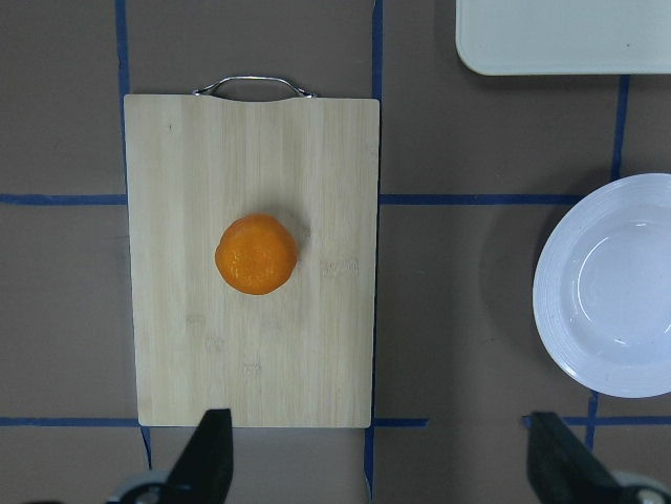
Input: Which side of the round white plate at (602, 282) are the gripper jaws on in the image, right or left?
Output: left
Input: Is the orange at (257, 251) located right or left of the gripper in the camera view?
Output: left
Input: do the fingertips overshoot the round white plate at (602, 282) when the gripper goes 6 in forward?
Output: no
